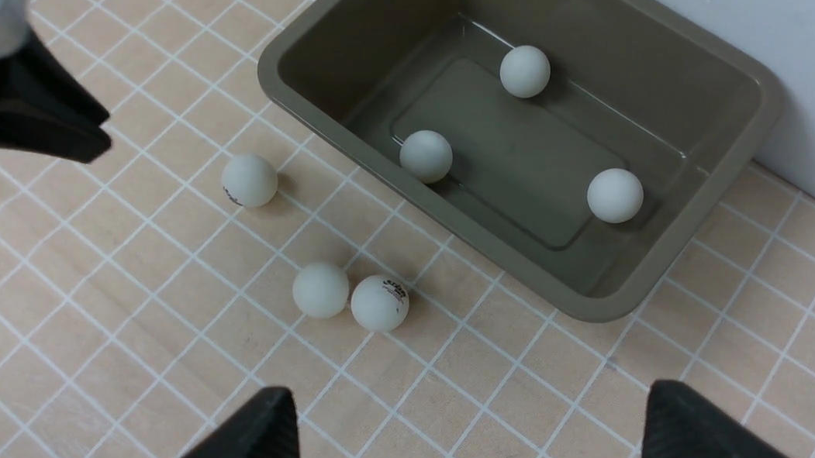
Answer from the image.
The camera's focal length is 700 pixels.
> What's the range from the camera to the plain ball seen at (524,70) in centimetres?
55.2 centimeters
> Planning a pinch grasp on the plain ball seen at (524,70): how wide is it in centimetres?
4.0 centimeters
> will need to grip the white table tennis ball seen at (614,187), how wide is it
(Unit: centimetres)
4.0 centimeters
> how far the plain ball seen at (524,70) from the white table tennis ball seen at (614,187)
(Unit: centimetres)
12.1 centimeters
